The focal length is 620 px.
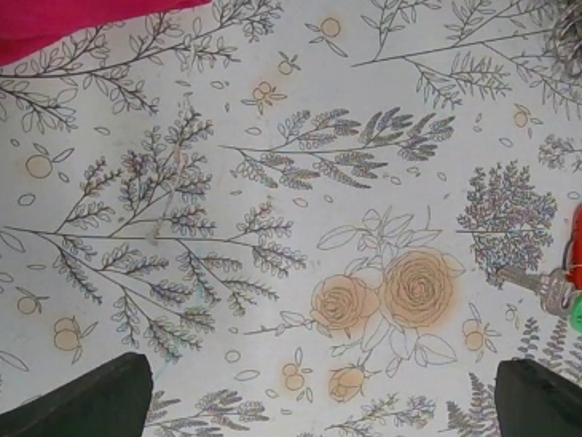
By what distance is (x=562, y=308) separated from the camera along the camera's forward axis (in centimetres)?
32.4

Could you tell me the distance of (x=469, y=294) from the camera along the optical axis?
307 mm

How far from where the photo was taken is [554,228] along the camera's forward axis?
320mm

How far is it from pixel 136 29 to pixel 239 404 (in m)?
0.163

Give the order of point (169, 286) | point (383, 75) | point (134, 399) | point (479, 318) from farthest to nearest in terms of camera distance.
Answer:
point (479, 318) → point (383, 75) → point (169, 286) → point (134, 399)

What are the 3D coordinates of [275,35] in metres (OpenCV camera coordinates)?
(-0.006, -0.077, 0.274)

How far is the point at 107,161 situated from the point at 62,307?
61mm

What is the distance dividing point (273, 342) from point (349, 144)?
96 millimetres

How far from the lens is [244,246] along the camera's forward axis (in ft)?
0.898

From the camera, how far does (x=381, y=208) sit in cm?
29.1

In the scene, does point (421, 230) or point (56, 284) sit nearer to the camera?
point (56, 284)

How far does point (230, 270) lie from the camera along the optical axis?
272mm

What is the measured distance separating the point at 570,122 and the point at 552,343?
11.8 centimetres

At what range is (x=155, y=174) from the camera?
26.2 centimetres

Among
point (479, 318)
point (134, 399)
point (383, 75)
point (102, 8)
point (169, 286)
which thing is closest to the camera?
point (134, 399)

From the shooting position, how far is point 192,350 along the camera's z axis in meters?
0.269

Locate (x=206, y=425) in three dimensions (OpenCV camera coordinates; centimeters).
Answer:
(-3.8, 9.2, 27.2)

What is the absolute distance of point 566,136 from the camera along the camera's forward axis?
12.57 inches

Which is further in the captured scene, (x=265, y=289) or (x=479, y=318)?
(x=479, y=318)

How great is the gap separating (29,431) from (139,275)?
0.558 feet

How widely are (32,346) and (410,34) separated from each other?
8.37 inches

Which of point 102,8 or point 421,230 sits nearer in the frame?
point 102,8

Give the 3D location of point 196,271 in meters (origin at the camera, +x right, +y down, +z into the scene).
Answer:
(-0.040, 0.023, 0.268)
